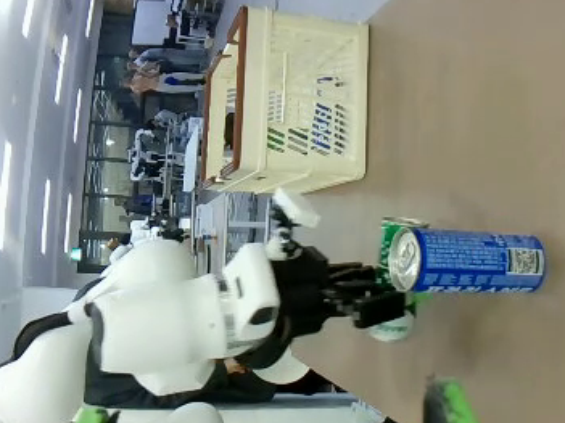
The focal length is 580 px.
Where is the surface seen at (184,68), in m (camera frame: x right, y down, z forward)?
(-0.891, -1.313, 5.169)

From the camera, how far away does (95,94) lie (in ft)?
16.585

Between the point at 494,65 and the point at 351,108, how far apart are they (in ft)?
1.073

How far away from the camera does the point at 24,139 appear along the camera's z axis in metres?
4.312

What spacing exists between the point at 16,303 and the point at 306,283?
433.4cm

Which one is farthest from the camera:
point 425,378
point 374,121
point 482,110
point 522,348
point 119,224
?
point 119,224

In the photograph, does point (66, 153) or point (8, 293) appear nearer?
point (8, 293)

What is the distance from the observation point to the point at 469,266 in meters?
0.450

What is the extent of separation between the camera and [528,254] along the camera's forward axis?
18.31 inches

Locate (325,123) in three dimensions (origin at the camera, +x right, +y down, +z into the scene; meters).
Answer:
(0.065, -0.132, 0.860)

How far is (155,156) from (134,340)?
455.9cm

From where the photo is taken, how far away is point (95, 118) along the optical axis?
5.034m

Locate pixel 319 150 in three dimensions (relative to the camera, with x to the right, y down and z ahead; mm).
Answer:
(55, -91, 857)

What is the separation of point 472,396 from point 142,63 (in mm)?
4957

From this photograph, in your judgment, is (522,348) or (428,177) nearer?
(522,348)

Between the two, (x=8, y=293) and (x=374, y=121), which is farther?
(x=8, y=293)

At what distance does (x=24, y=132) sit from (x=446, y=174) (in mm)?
4331

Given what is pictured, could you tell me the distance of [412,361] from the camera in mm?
687

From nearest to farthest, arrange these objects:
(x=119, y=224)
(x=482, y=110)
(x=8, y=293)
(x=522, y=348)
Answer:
1. (x=522, y=348)
2. (x=482, y=110)
3. (x=8, y=293)
4. (x=119, y=224)

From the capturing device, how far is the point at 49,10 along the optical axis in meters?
4.459

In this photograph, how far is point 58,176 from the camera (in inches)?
195.11

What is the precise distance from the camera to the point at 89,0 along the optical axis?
5.076 metres

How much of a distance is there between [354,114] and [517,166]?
0.383 metres
